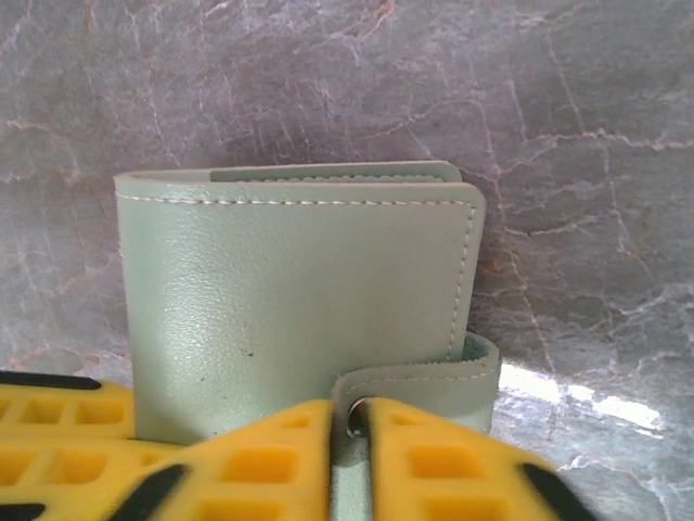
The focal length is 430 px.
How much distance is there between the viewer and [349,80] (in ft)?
0.34

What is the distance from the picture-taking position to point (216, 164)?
0.13 metres

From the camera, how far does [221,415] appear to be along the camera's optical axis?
94mm

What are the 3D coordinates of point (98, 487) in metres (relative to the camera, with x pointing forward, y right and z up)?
(0.082, -0.049, -0.045)

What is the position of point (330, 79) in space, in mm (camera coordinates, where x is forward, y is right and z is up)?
(106, -5, 44)

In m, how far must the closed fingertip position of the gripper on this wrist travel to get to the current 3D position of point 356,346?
0.02

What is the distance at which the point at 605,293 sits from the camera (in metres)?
0.09

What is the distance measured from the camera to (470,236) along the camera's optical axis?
8.5 centimetres

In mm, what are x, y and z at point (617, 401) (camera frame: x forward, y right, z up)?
(97, 62, -33)

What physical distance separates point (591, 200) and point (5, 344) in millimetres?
265

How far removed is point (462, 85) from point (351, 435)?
8.0 centimetres

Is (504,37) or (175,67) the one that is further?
(175,67)

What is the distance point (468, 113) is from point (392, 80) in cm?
2.0

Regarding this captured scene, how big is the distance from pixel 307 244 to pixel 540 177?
0.173ft

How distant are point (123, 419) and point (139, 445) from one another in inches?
0.58

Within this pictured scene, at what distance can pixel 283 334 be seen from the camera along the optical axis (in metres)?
0.09

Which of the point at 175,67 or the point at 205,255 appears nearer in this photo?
the point at 205,255

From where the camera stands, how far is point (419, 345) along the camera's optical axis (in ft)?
0.30

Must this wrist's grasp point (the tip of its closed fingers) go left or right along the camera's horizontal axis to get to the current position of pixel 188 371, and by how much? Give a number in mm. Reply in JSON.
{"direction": "left", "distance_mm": 36}

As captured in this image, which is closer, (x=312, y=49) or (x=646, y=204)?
(x=646, y=204)

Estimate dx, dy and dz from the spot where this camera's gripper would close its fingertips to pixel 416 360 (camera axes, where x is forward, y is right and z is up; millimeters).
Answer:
(0, 14, 12)

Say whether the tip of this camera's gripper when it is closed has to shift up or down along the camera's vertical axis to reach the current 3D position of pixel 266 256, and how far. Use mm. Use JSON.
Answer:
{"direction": "up", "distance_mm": 35}

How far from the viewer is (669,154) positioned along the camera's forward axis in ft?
0.27

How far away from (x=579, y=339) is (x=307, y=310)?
63mm

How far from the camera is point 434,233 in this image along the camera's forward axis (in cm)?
8.5
